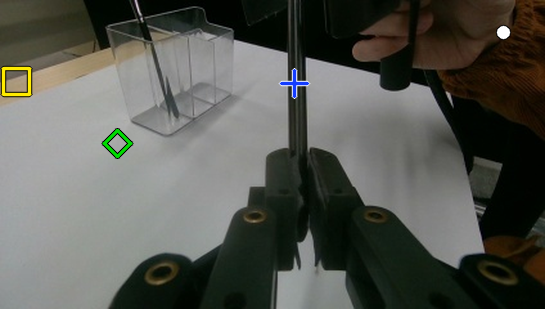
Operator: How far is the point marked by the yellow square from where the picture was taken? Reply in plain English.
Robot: The depth is 15.3 in.
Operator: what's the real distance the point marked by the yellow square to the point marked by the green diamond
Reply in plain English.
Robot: Around 9.8 in, point to point.
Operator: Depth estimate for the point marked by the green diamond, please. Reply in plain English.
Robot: I'd estimate 11.0 in.
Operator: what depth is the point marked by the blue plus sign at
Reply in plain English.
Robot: Approximately 3.9 in.
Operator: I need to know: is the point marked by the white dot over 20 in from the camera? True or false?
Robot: False
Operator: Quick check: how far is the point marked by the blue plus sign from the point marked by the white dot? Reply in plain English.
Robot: It's about 8.6 in.
